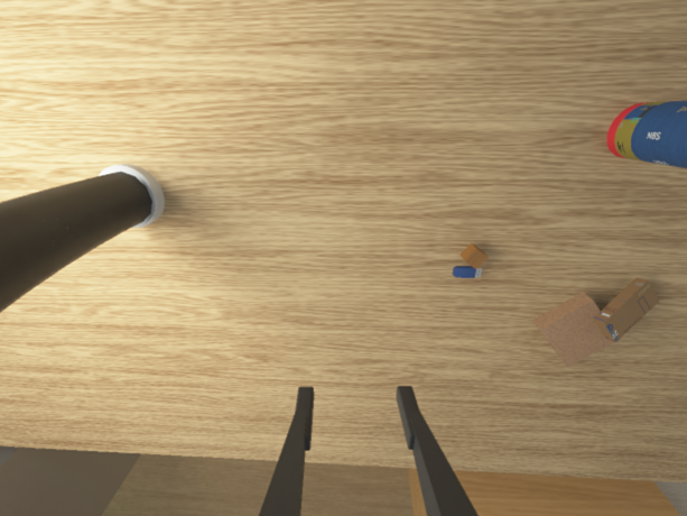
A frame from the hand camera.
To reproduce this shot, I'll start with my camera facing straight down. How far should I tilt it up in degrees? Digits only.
23

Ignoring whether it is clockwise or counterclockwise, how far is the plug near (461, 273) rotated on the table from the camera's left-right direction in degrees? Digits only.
0

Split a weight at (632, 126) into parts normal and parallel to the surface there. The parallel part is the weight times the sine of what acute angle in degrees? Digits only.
90

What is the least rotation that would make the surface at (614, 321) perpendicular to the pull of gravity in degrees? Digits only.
20

